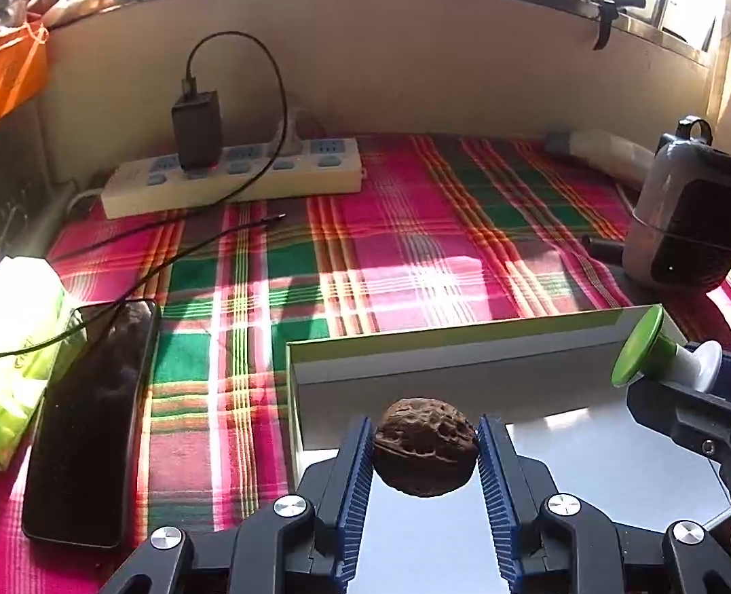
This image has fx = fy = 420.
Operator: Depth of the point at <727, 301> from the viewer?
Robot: 298 mm
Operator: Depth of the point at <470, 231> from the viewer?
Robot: 344 mm
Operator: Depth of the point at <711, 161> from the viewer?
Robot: 216 mm
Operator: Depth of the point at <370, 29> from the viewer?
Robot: 396 mm
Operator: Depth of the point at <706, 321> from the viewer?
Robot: 275 mm
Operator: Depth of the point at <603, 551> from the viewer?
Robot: 55 mm
